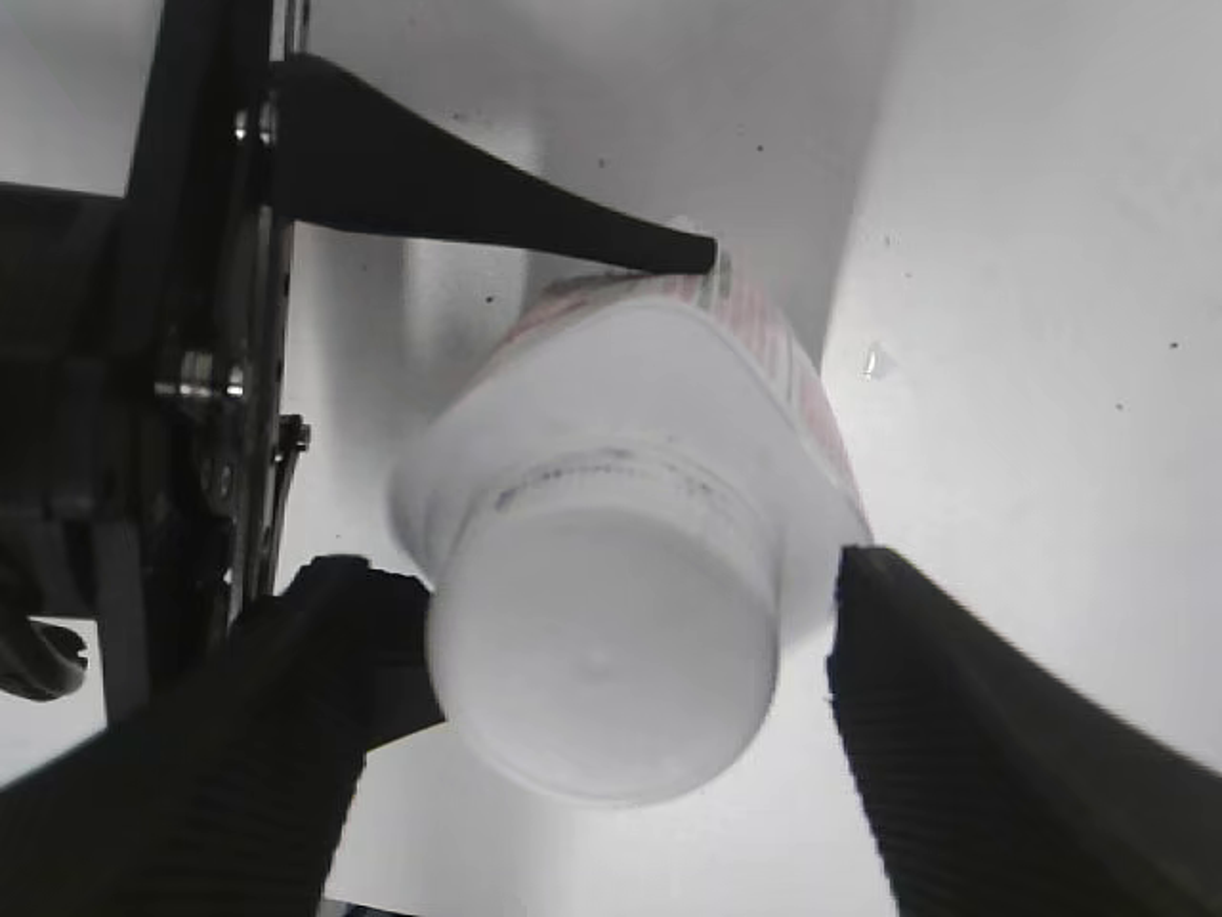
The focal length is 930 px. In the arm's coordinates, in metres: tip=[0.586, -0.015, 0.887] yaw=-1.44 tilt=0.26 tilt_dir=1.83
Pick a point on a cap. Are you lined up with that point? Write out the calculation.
Cap: pixel (602, 660)
Spot straight below the gripper: (606, 619)
Offset right in the image ~ 0.003 m
Offset up in the image ~ 0.006 m, ignoring height (the point only appears below the landing spot because of the viewpoint)
Image right, in the arm's axes = (cos(yaw), sin(yaw)) = (cos(-1.44), sin(-1.44)) = (0.130, -0.991)
Image up, in the arm's axes = (-sin(yaw), cos(yaw)) = (0.991, 0.130)
Move = offset right * image right + offset up * image up = 0.003 * (0.130, -0.991) + 0.006 * (0.991, 0.130) = (0.006, -0.002) m
New position = tip + move = (0.586, -0.015) + (0.006, -0.002) = (0.592, -0.017) m
Length of the move = sqrt(0.006**2 + (-0.002)**2) = 0.006 m
Lined up (within 0.02 m)? 0.006 < 0.02, so yes
